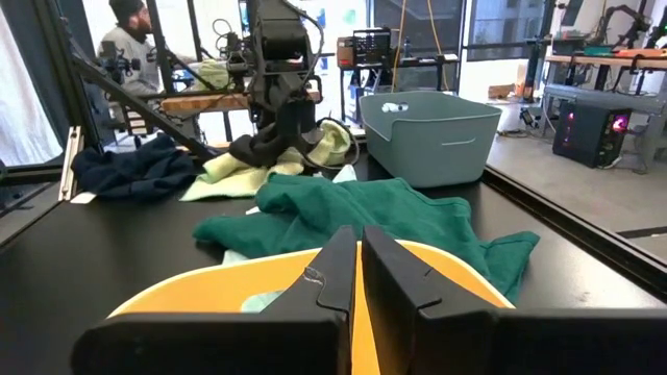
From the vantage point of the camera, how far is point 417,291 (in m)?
0.066

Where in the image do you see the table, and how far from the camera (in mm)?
(92,231), 486 mm

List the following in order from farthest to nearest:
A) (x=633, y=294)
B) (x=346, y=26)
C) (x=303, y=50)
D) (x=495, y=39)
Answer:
(x=495, y=39) > (x=346, y=26) > (x=303, y=50) > (x=633, y=294)

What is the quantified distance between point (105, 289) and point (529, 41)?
5.110 metres

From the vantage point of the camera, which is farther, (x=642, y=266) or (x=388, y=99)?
(x=388, y=99)

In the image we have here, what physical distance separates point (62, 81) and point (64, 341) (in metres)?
0.527

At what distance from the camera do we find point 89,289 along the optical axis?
1.212ft

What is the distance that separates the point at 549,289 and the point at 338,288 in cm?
36.6

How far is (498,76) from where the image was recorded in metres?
4.650

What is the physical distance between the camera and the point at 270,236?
0.372 m

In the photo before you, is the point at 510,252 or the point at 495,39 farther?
the point at 495,39

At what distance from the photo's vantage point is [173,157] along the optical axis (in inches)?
25.65

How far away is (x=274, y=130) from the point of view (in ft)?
1.815

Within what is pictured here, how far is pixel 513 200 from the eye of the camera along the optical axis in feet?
1.739

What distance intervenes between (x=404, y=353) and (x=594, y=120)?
3.619 metres

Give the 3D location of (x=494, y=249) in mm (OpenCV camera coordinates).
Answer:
(191, 72, 398)

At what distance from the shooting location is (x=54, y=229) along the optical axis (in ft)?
1.633

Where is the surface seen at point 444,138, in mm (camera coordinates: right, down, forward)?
(173, -78, 523)
